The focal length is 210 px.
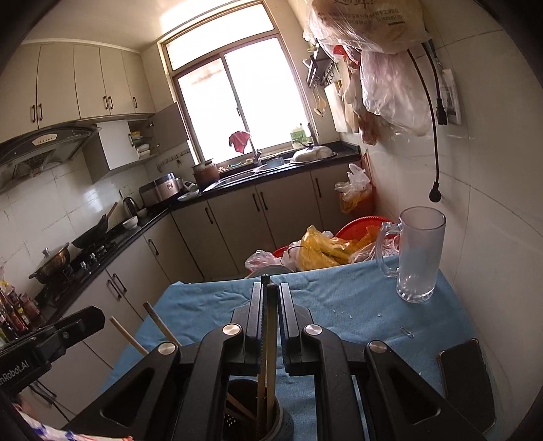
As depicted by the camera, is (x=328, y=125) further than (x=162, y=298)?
Yes

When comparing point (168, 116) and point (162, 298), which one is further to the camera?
point (168, 116)

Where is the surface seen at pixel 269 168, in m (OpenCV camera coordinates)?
(0.012, -0.466, 1.422)

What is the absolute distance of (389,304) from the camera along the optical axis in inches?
12.45

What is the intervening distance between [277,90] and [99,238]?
1867 millimetres

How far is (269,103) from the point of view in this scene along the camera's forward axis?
1.64 metres

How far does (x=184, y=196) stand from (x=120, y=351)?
4.052ft

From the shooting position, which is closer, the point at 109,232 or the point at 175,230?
the point at 109,232

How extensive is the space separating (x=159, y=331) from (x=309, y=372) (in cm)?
47.6

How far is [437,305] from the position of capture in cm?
26.3

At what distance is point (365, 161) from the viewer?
1059 millimetres

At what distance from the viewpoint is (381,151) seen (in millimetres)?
775

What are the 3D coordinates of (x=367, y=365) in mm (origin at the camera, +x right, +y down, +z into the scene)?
(37, 49, 61)

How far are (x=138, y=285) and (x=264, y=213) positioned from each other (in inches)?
38.25

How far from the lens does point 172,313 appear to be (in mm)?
464

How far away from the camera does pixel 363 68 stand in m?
0.35

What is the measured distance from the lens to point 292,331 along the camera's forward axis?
80mm
